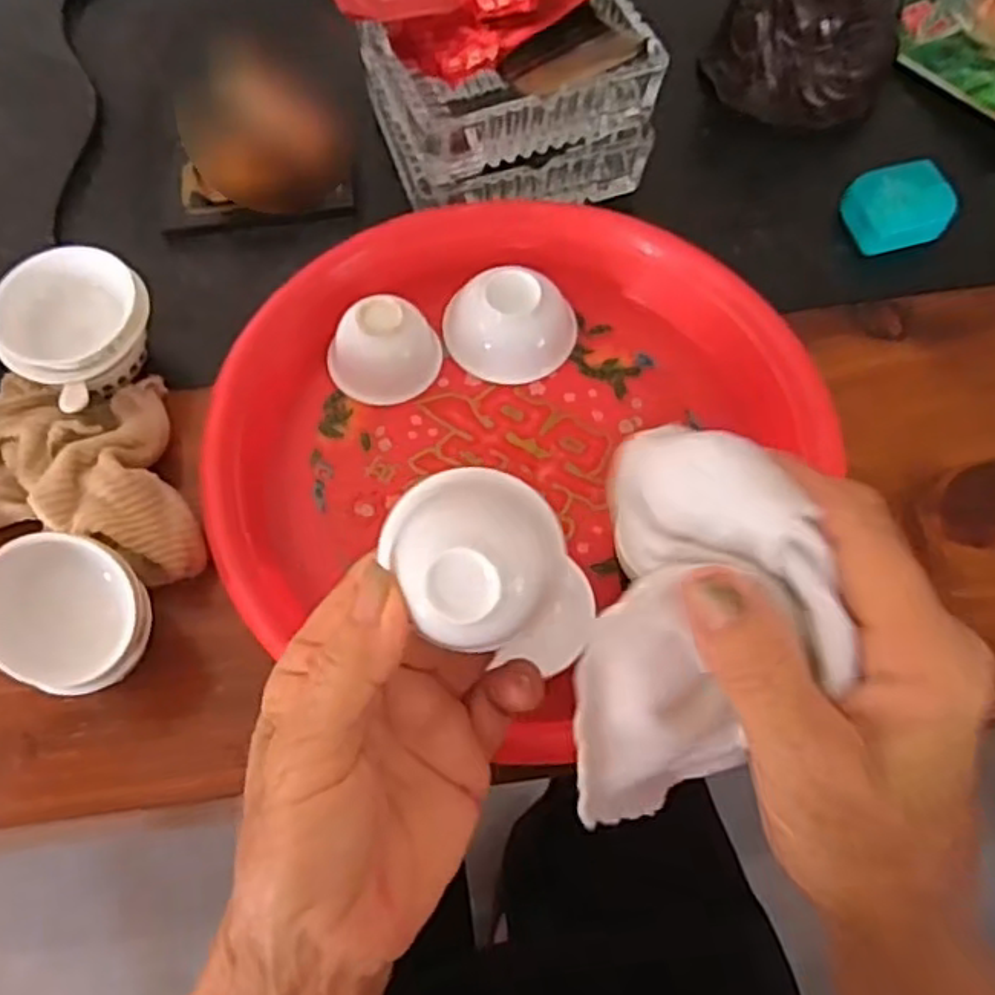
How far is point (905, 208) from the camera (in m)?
0.417
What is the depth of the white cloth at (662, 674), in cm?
23.8
